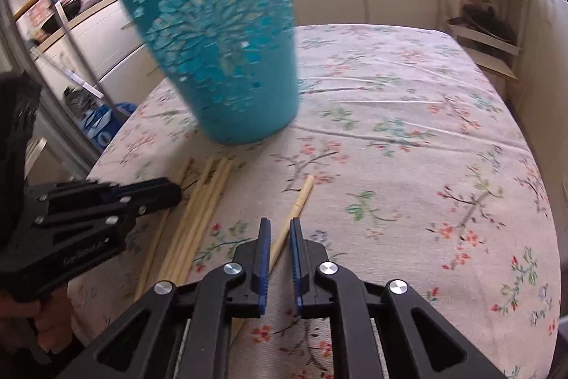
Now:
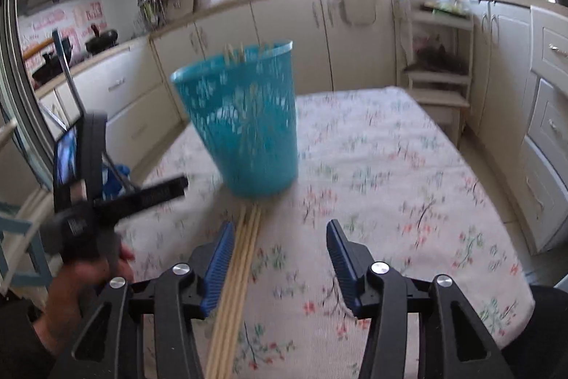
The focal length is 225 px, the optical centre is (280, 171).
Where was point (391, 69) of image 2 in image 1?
[434, 19]
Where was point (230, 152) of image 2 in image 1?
[185, 79]
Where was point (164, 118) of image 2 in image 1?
hidden
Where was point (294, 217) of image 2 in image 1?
[275, 180]
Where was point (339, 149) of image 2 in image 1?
[361, 87]
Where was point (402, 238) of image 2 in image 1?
[434, 248]
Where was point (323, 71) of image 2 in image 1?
[357, 11]
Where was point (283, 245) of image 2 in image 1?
[249, 223]
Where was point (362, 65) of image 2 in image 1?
[402, 10]
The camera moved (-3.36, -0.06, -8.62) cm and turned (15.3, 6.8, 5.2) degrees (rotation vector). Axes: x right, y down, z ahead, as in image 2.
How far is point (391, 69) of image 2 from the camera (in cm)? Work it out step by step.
Match in image 1: (434, 19)
Lens distortion: too large to triangulate
Depth by eye ~ 102.0 cm
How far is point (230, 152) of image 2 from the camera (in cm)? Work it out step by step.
Match in image 1: (185, 79)
Lens distortion: too large to triangulate
Depth by eye ~ 22.2 cm
